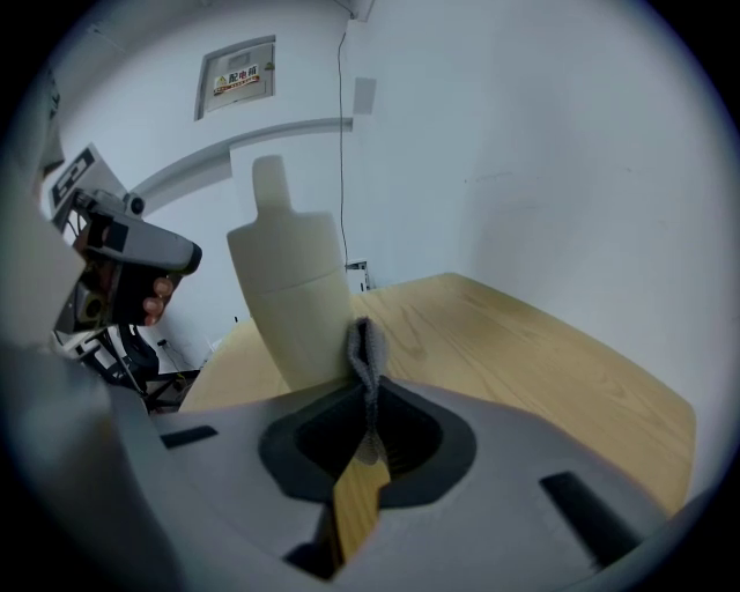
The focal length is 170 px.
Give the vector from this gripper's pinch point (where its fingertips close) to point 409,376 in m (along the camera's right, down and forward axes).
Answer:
(0.050, 0.044, 0.080)

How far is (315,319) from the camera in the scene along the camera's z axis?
0.263 ft

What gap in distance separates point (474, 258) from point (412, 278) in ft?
1.165

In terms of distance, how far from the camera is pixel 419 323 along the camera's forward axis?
281mm

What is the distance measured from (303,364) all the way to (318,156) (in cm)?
102.0

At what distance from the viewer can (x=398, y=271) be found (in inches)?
33.56

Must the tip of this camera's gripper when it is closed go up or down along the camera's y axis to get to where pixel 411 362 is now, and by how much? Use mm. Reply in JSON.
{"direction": "down", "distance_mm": 36}

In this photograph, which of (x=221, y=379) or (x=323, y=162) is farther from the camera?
(x=323, y=162)

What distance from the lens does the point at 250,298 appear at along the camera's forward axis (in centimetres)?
7.5

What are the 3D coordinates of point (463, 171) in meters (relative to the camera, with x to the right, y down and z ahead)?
(0.215, -0.285, 0.339)

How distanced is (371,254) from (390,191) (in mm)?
379

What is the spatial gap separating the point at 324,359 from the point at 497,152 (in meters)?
0.435

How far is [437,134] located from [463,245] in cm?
31.8

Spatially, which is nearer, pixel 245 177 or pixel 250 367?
pixel 250 367

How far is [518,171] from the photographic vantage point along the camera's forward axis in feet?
0.716

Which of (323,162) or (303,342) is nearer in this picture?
(303,342)

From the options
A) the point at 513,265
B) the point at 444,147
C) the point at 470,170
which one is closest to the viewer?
the point at 513,265

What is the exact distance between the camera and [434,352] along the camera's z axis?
217 millimetres

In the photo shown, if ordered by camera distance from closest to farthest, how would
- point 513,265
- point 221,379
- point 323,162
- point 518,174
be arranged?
point 221,379 → point 518,174 → point 513,265 → point 323,162

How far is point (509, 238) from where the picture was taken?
286 mm

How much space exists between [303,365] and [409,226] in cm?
66.5

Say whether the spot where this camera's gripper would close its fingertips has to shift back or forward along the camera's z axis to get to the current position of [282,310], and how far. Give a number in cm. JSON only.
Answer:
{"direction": "back", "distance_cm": 3.2}

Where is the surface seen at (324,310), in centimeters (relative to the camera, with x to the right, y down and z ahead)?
(-2.3, 0.9, 8.2)

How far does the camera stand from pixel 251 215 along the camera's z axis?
0.765m

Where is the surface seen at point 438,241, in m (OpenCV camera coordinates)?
(0.206, -0.158, 0.511)

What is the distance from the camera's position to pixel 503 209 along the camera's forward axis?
27.8 centimetres

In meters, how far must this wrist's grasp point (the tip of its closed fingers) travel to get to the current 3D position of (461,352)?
0.162
